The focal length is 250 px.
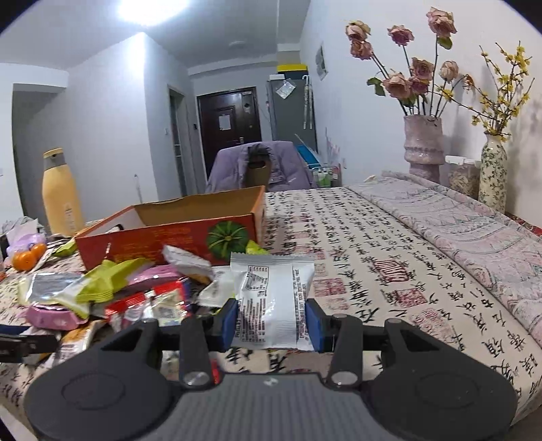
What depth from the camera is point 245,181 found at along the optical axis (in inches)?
53.05

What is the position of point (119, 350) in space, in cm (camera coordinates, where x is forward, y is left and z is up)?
(6.8, 5.1, -3.5)

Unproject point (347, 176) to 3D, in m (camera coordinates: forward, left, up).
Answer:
(1.952, -0.614, 0.558)

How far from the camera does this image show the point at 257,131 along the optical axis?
4553 mm

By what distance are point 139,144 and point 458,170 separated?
3.051 meters

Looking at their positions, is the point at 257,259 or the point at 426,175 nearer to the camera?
the point at 257,259

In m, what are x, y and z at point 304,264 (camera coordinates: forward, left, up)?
(0.166, -0.021, -0.012)

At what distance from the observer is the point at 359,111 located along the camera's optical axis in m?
1.400

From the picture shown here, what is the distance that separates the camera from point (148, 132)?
2.496 meters

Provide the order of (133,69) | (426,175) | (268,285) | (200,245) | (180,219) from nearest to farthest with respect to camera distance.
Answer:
(268,285) → (200,245) → (180,219) → (426,175) → (133,69)

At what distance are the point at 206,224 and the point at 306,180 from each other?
3.589 feet

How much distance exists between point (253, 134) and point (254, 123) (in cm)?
20.7

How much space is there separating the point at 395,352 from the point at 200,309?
0.749 ft

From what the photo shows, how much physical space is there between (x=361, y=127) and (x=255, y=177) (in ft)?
2.578

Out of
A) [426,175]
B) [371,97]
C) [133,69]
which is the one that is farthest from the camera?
[133,69]

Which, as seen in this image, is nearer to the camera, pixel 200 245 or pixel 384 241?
pixel 200 245

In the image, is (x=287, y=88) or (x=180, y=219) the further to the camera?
(x=287, y=88)

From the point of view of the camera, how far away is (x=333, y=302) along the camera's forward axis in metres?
0.247

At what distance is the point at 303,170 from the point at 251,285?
1.282 meters

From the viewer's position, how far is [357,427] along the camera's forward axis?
3.9cm

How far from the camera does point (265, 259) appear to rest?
166 millimetres

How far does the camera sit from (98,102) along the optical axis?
2245 millimetres

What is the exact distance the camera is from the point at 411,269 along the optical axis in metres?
0.281
